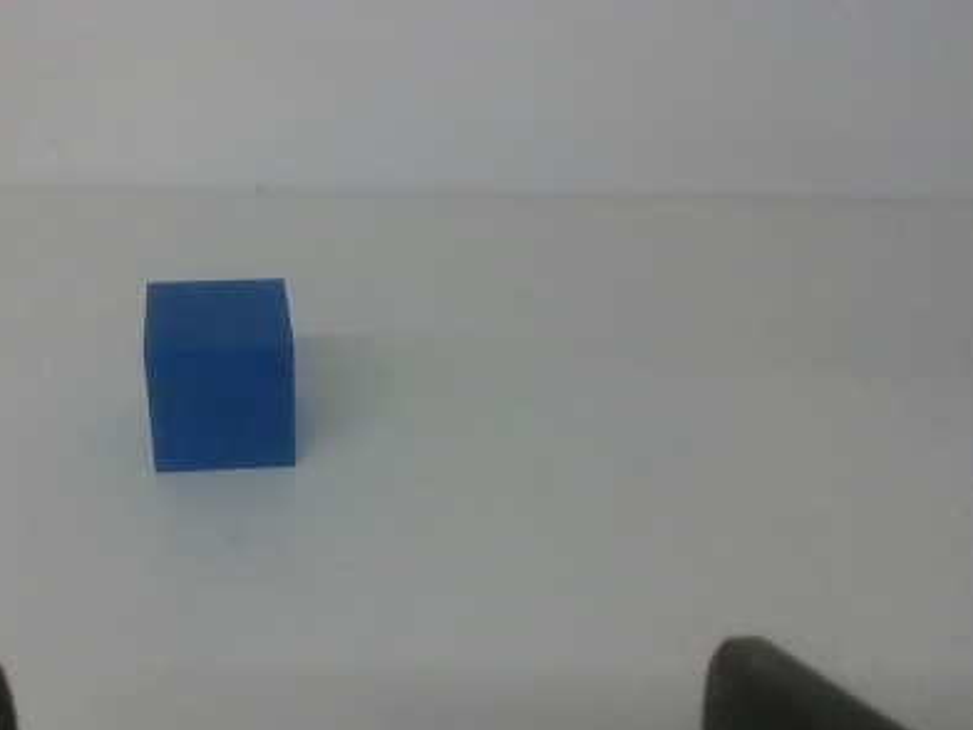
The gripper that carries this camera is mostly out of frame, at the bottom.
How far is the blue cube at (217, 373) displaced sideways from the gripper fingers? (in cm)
left: 4.3cm

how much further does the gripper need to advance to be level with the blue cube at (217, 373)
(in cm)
roughly 26.1cm

